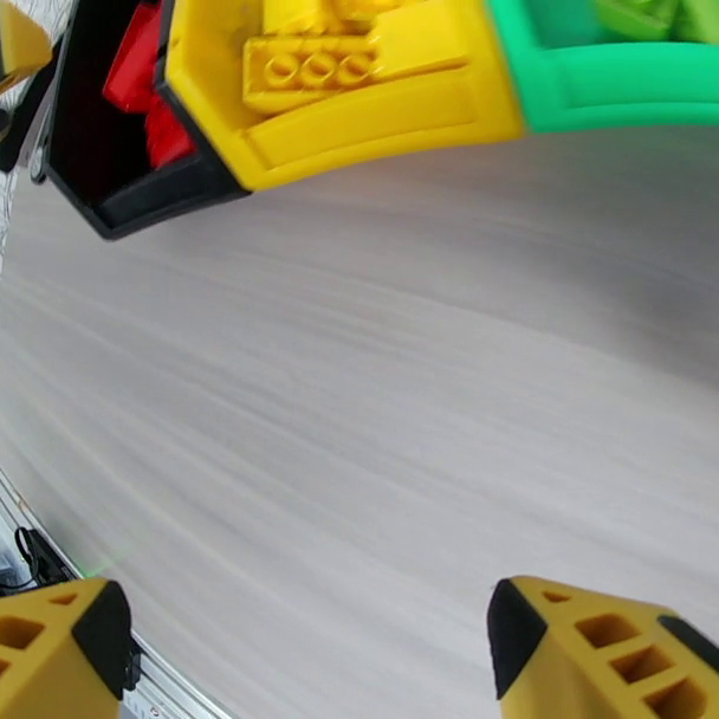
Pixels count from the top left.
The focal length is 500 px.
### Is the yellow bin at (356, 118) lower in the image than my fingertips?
No

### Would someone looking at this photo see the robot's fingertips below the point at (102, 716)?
No

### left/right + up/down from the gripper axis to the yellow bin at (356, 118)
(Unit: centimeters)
Right by 1.2 centimeters and up by 8.8 centimeters

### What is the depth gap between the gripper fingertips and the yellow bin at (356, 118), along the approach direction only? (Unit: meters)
0.126 meters

